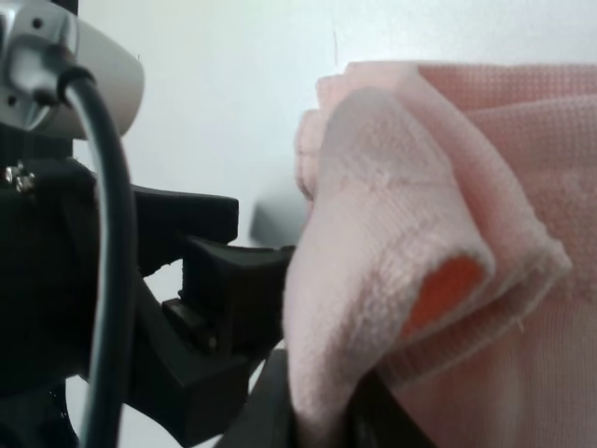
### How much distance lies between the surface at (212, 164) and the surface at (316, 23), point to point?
Best guess: 0.093 m.

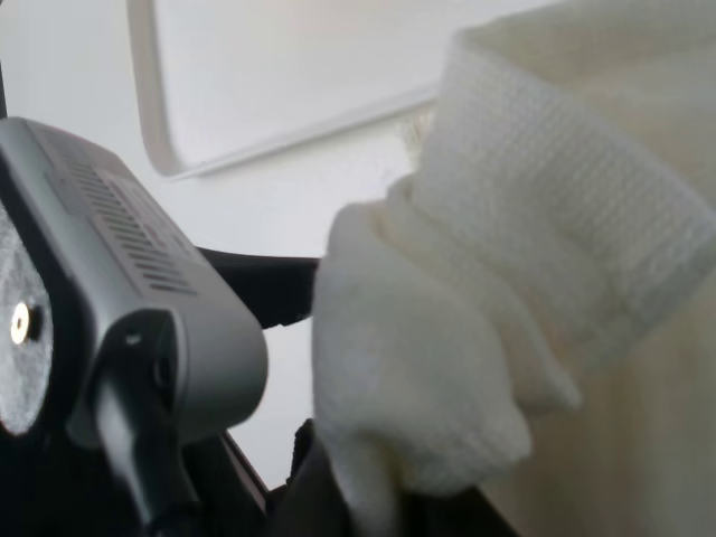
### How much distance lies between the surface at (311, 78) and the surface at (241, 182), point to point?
Best guess: 0.076 m.

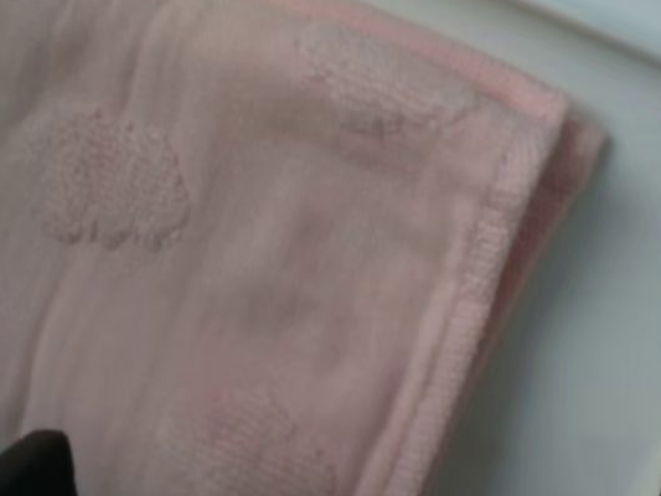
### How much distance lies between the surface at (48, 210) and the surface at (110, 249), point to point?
Best guess: 0.017 m.

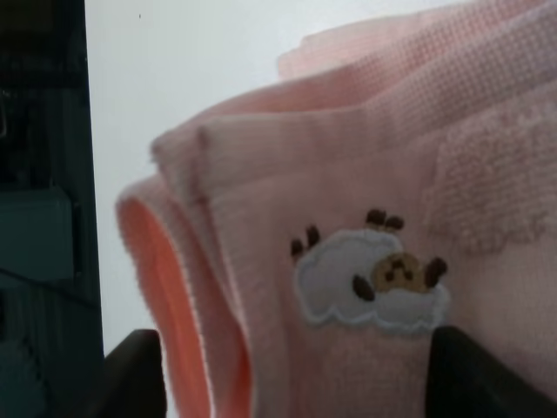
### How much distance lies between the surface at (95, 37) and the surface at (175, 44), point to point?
Best guess: 0.127 m.

